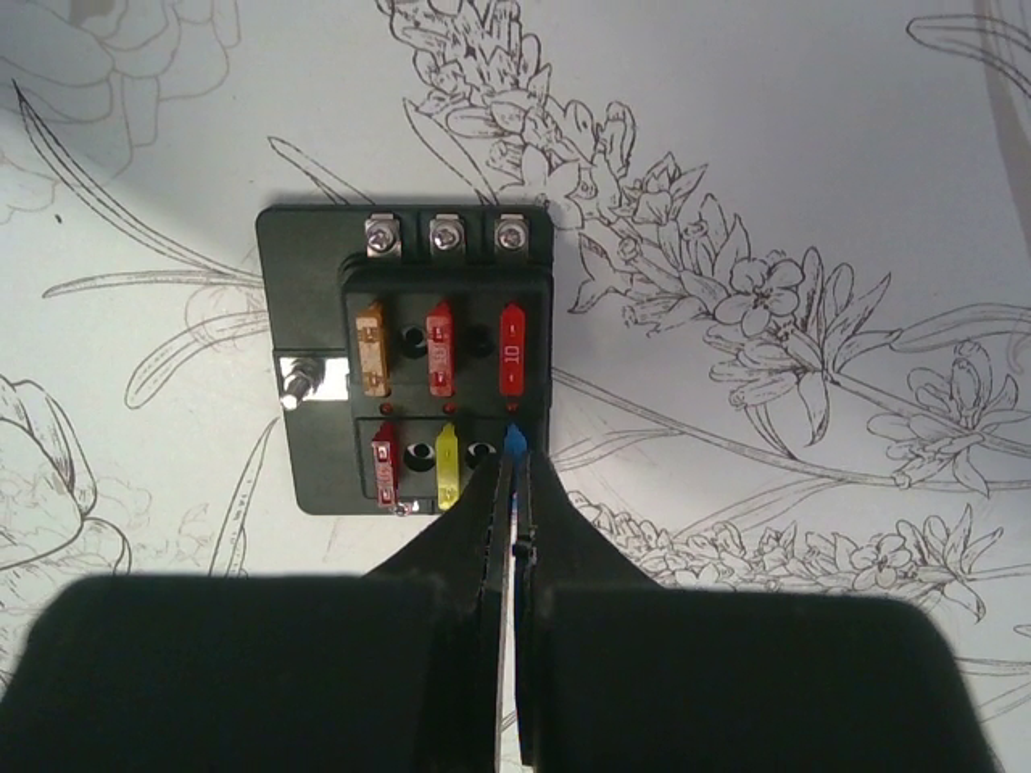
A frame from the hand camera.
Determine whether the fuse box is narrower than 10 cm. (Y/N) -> Y
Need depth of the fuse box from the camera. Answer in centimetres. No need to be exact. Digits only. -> 15
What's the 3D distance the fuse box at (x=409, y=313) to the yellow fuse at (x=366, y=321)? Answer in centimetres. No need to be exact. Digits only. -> 1
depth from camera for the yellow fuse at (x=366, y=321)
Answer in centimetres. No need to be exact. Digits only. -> 14
